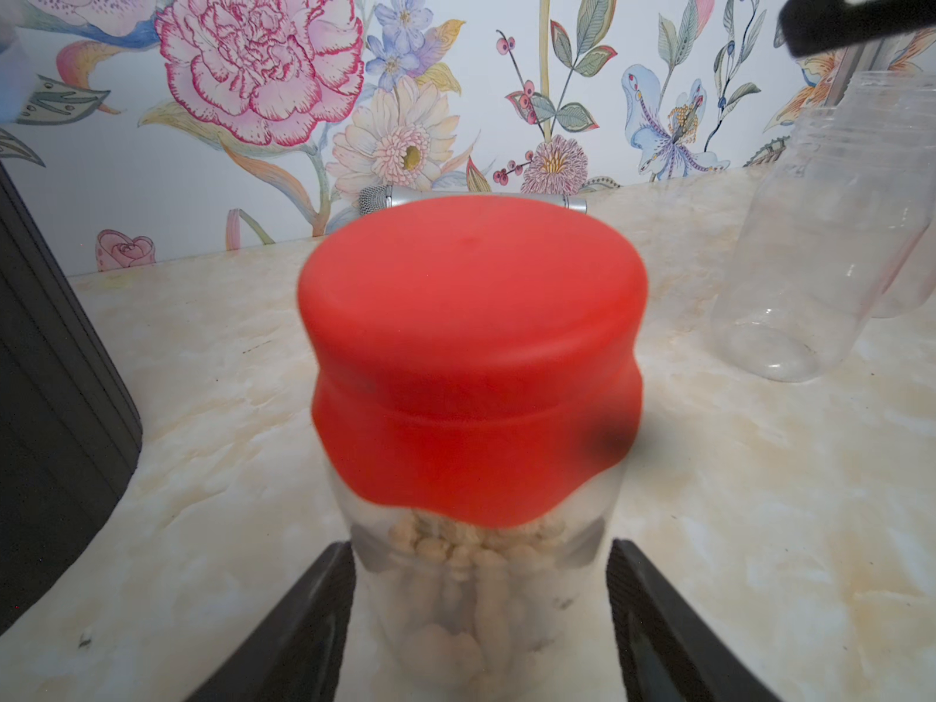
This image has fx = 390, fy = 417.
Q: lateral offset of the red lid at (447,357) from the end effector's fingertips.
0.005m left

